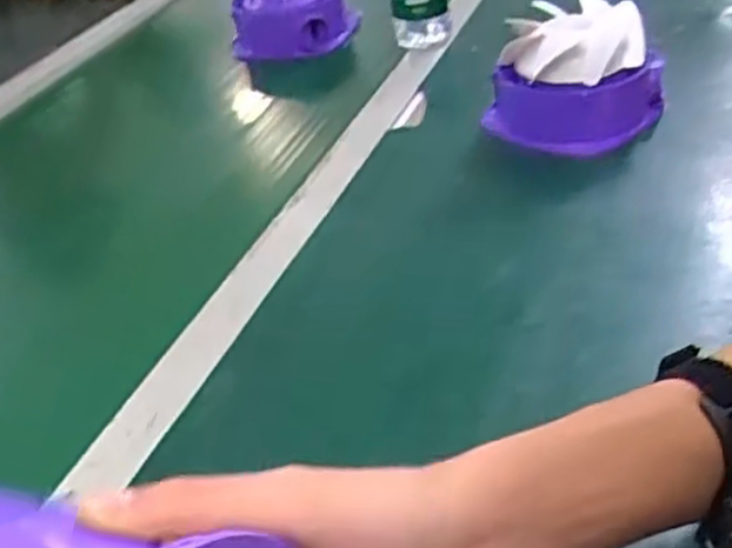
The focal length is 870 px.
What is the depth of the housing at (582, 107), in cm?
72.4
